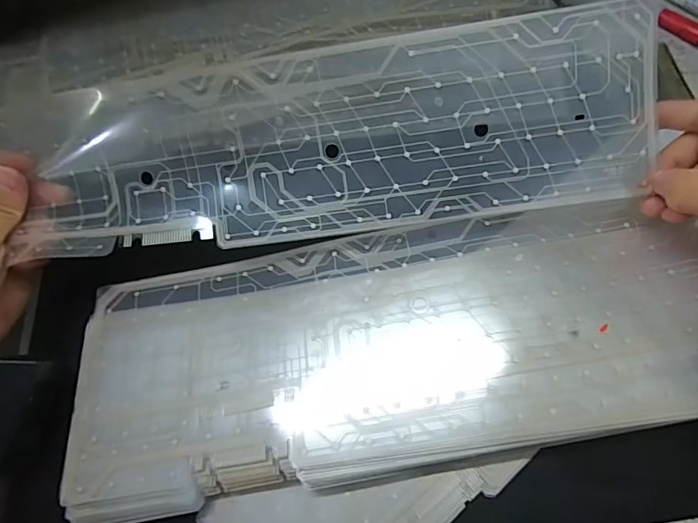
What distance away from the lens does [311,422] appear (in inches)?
10.32

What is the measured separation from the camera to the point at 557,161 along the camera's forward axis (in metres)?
0.27

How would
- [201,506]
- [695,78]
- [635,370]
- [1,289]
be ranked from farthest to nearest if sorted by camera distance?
[695,78]
[1,289]
[201,506]
[635,370]

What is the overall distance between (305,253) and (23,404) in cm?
19.5

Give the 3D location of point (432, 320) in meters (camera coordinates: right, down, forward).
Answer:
(0.053, 0.037, 0.275)

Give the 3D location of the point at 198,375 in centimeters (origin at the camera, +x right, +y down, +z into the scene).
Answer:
(-9.6, 7.4, 29.4)

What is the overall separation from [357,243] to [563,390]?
15.9 cm

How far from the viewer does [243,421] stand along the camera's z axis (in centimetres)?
27.4

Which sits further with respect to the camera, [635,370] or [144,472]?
[144,472]

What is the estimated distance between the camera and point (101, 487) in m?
0.27

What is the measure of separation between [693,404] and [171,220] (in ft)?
1.10

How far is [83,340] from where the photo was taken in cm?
31.8

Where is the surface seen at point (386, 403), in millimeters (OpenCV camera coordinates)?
(23, 83, 258)

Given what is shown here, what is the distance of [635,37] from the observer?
243mm

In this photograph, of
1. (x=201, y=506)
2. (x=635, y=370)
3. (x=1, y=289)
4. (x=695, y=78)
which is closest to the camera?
(x=635, y=370)

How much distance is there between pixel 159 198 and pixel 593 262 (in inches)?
11.37

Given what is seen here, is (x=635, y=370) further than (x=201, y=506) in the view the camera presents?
No

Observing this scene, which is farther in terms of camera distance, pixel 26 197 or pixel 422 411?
pixel 26 197

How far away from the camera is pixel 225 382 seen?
28.8 centimetres

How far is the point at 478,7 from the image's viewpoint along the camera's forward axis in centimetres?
33.3

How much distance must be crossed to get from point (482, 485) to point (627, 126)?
0.23 meters

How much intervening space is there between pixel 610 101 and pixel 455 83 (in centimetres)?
9.3

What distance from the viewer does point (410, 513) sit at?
254 millimetres
